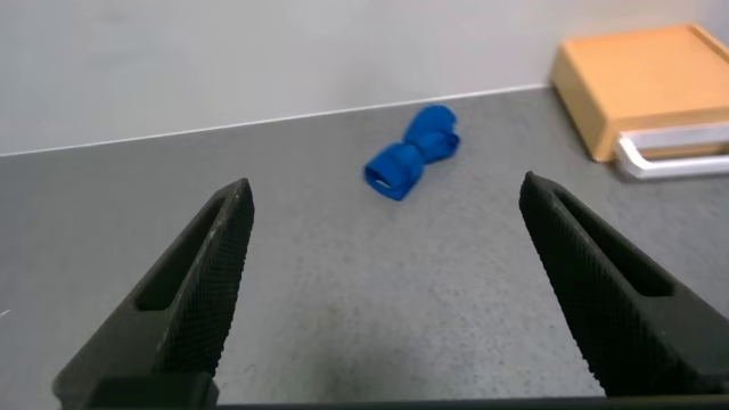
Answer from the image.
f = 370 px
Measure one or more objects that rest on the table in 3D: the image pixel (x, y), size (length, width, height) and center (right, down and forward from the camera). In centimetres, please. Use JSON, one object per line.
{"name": "blue cloth", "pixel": [431, 137], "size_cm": [16.1, 6.6, 5.7], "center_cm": [8.0, -7.8, 55.7]}

